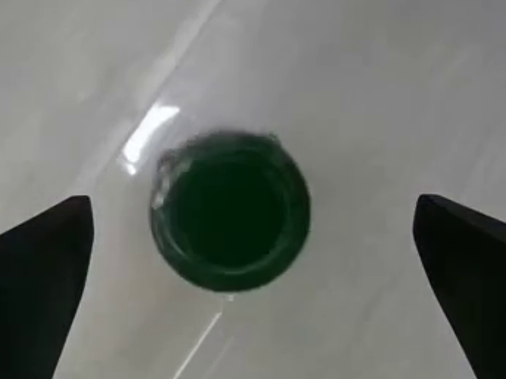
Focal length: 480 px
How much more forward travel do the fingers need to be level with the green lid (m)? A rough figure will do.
Roughly 0.02 meters.
